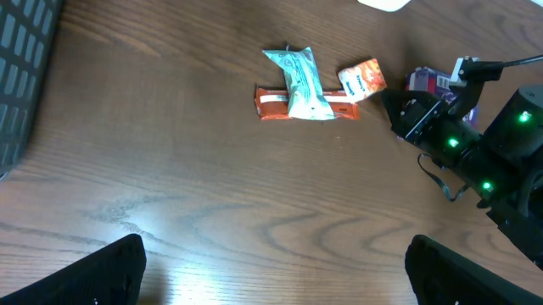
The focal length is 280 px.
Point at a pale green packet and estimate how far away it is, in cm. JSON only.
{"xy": [310, 107], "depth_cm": 37.8}
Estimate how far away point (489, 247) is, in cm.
58.1
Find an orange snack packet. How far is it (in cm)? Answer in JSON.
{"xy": [270, 98], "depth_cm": 40.2}
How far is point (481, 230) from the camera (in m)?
0.572
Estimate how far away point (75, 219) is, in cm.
34.3
